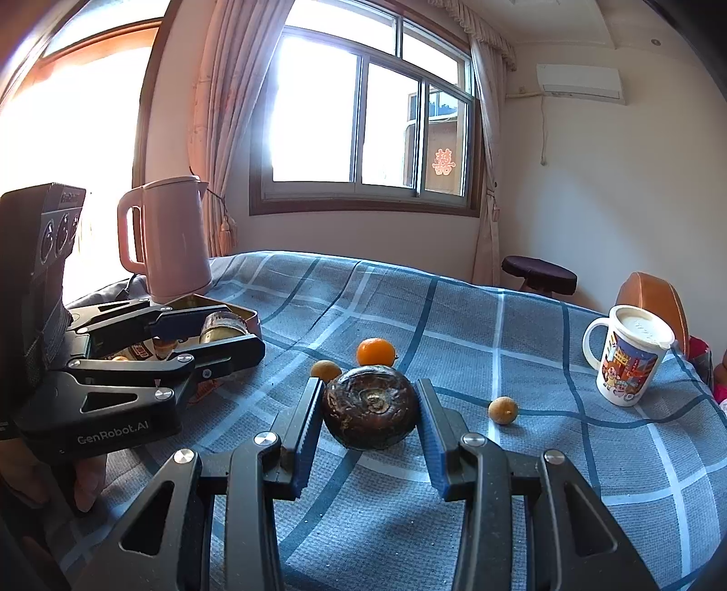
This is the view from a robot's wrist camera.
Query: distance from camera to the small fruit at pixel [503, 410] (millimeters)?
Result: About 210 millimeters
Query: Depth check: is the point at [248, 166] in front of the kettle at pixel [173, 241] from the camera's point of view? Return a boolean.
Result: False
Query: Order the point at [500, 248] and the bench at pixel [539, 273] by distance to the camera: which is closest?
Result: The bench at pixel [539, 273]
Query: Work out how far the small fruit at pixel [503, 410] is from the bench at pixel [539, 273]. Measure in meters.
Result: About 1.798 meters
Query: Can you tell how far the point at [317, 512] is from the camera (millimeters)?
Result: About 141 millimeters
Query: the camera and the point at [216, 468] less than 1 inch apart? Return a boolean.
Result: False
